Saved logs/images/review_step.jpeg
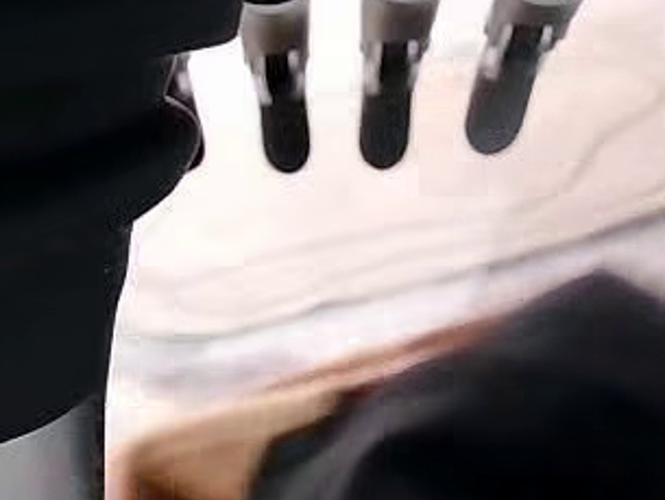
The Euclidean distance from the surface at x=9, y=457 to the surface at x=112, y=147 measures 1.4 in.
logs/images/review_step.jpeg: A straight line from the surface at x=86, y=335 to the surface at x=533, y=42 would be 5.0 in long.
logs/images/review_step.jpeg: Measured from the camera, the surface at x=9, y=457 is 2.8 in away.
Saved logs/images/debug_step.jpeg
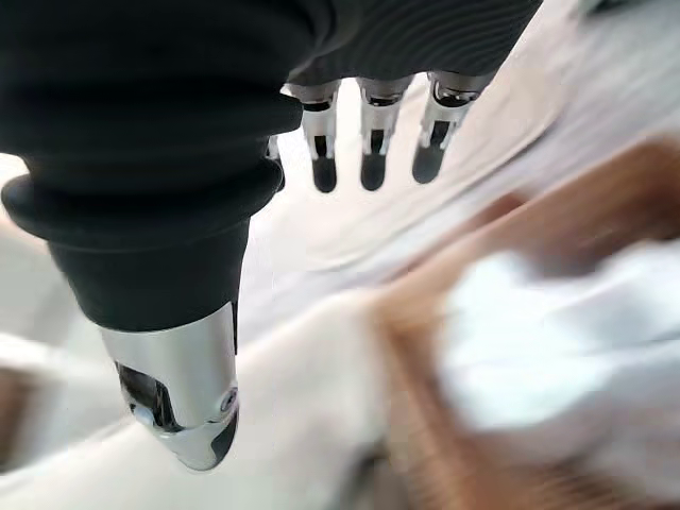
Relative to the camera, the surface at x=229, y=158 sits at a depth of 2.4 in.
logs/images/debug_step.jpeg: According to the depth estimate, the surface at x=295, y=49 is 2.3 in from the camera.
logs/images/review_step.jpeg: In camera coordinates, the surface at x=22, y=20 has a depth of 2.1 in.
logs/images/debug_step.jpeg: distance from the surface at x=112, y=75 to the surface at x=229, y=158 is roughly 0.8 in
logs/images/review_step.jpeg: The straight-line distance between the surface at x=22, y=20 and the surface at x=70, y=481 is 2.1 in.
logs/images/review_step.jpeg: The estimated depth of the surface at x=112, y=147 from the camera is 2.5 in.
